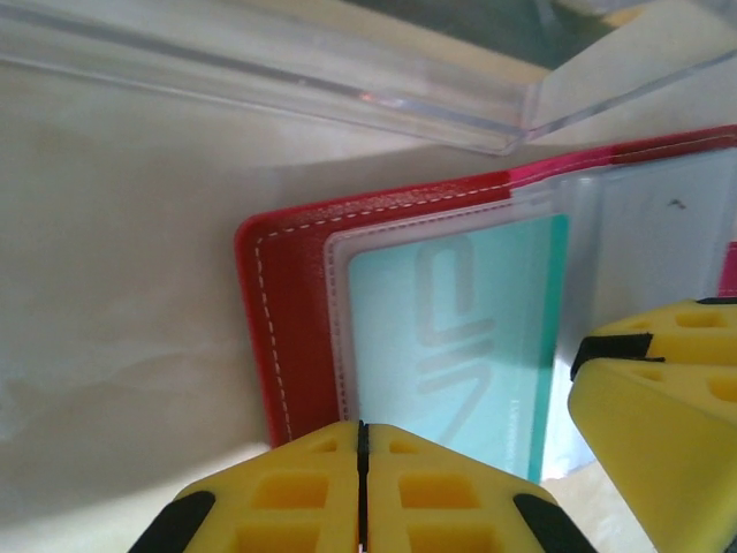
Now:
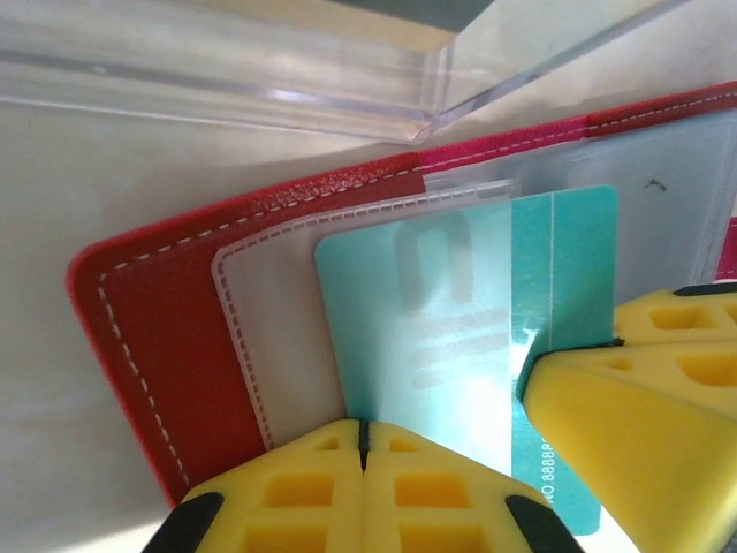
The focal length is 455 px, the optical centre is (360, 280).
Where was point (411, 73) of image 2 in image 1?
[511, 98]
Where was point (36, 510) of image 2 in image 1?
[190, 440]
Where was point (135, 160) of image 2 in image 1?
[313, 149]
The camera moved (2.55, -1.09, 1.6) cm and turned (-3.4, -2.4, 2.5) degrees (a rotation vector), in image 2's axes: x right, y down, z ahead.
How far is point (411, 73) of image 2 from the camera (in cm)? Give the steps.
In image 1: (511, 98)
Lens distortion: small
With the camera's turn undone = (511, 98) rotated by (3.4, 2.4, -2.5) degrees = (528, 56)
Shift in x = 528 - 411 = 117 px
Pixels from centre = 528 - 360 = 168 px
Depth = (focal length * move right - pixels from centre * move ahead) / shift = (455 * 2.55 - 168 * 1.6) / 117 = (1160.25 - 268.8) / 117 = 891.45 / 117 = 7.6 cm
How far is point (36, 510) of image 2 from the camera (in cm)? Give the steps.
In image 1: (190, 440)
Lens distortion: small
With the camera's turn undone = (190, 440) rotated by (3.4, 2.4, -2.5) degrees = (221, 415)
Shift in x = 221 - 36 = 185 px
Pixels from centre = 221 - 360 = -139 px
Depth = (focal length * move right - pixels from centre * move ahead) / shift = (455 * 2.55 - (-139) * 1.6) / 185 = (1160.25 - (-222.4)) / 185 = 1382.65 / 185 = 7.5 cm
